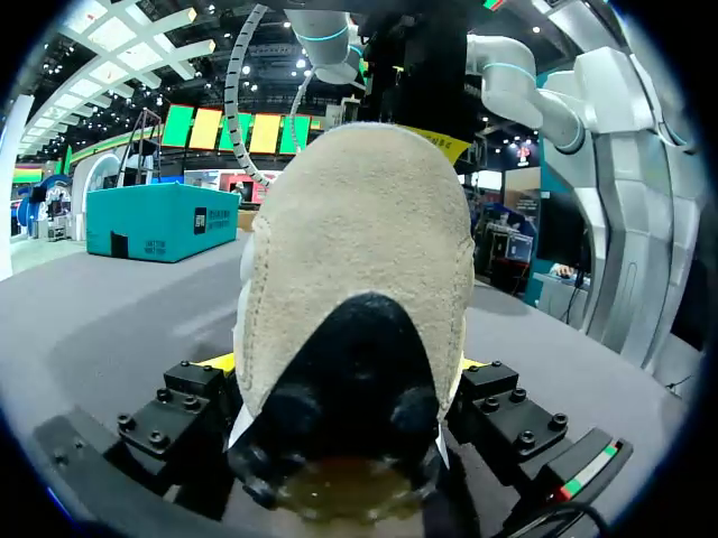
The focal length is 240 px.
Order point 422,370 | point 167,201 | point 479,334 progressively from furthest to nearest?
point 167,201 > point 479,334 > point 422,370

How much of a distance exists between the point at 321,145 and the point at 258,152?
17.254 feet

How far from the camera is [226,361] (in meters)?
0.09

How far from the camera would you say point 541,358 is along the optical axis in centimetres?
16.1

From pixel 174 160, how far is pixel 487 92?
6.04 meters

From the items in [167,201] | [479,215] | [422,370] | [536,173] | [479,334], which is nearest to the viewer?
[422,370]

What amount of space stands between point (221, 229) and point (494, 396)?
63.4 cm

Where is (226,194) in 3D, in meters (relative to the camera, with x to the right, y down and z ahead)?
(-0.327, -0.193, 0.538)

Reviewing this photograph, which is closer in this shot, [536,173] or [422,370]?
[422,370]

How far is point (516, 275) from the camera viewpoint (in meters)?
3.55

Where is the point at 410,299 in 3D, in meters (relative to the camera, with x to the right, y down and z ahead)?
(0.015, 0.008, 0.058)

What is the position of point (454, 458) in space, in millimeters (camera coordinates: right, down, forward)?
(48, 88, 76)

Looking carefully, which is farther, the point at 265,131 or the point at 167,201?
the point at 265,131

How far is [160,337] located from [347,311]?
0.17 meters

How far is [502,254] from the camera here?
3.93m

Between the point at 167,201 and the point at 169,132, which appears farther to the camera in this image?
the point at 169,132

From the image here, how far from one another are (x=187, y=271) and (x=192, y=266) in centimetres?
3.3

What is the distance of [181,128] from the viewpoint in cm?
360.2

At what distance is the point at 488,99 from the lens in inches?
12.65

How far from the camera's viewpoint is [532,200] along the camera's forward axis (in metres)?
3.27

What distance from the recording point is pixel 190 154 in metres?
4.04

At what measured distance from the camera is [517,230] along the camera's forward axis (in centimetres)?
370.5

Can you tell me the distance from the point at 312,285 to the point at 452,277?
37mm
